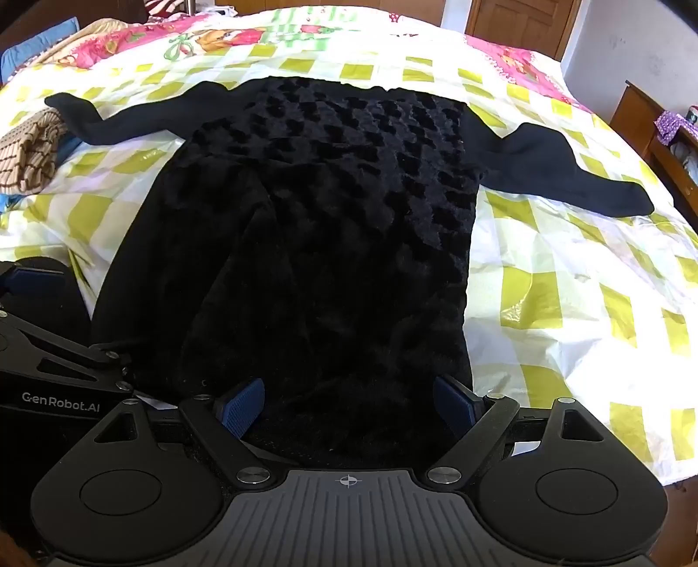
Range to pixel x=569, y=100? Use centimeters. 51.8
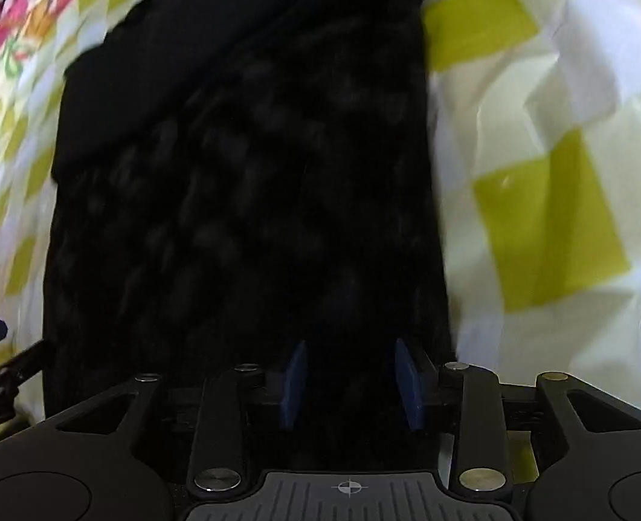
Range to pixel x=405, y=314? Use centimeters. 15.4
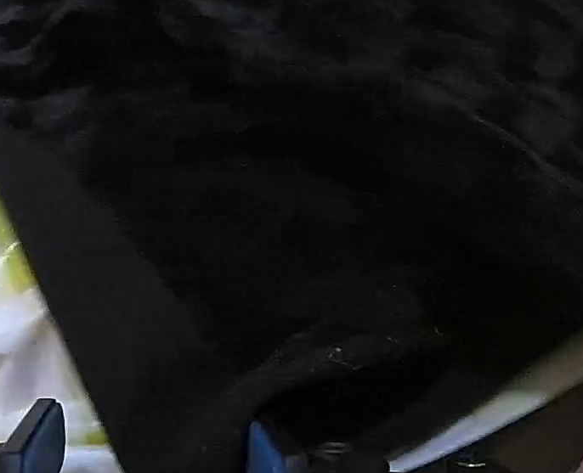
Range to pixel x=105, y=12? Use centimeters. 23.5
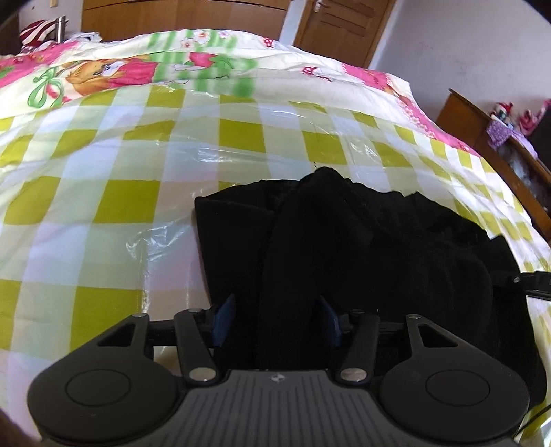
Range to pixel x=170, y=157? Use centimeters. 23.5
